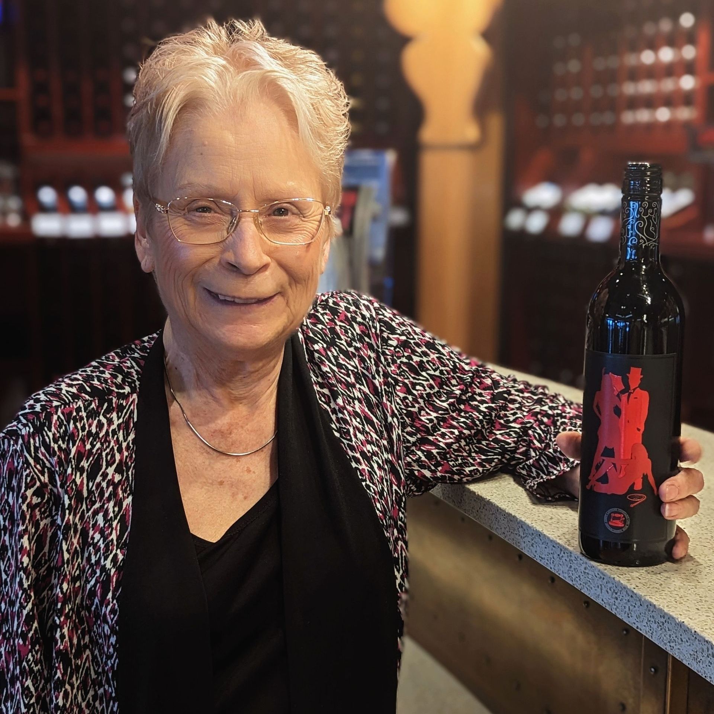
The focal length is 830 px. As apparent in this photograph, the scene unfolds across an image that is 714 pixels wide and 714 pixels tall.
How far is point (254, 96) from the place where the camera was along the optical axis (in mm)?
1119

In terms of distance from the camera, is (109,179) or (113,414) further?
(109,179)

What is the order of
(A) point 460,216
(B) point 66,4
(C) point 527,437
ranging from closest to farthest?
(C) point 527,437 < (B) point 66,4 < (A) point 460,216

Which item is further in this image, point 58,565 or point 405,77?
point 405,77

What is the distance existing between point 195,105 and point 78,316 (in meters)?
4.15

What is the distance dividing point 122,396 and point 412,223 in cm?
452

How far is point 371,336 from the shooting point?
1.37 metres

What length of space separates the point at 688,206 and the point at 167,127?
12.1 ft

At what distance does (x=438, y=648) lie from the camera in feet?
6.24

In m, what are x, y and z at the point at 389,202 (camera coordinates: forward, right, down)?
(5.23, 0.21, -0.98)

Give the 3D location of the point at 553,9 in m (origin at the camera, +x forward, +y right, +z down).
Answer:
(5.04, 1.20, -2.12)

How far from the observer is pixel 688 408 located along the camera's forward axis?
4188 mm

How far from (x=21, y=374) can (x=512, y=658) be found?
13.5 feet

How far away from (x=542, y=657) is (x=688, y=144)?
3455mm

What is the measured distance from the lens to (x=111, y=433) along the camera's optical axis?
1.15m

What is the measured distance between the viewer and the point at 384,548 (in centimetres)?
125

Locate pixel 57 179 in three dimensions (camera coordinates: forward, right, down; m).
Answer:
(4.93, -1.79, -1.06)

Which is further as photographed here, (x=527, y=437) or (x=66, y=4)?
(x=66, y=4)

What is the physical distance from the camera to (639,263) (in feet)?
3.05

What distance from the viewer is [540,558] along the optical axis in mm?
1115

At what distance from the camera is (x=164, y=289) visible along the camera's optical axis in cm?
115

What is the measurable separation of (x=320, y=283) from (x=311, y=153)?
88 centimetres

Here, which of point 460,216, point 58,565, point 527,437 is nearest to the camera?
point 58,565
